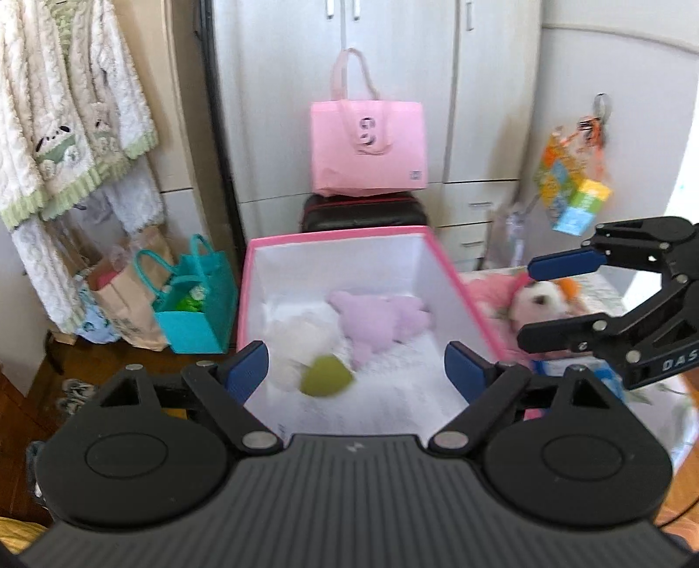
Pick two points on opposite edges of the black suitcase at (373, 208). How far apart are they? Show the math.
True size ≈ 34.8 cm
Opposite edges: (303, 213), (423, 206)
Size in pixels = √((423 - 303)² + (213 - 206)²) = 120 px
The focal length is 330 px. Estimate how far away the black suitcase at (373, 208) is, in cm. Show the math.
Depth = focal length · true size / size in pixels = 330 · 34.8 / 120 = 95.7 cm
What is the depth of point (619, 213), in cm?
66.5
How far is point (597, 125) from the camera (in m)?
0.66
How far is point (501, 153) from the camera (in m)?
1.06
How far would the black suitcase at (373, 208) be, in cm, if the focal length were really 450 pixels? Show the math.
Depth = focal length · true size / size in pixels = 450 · 34.8 / 120 = 130.5 cm
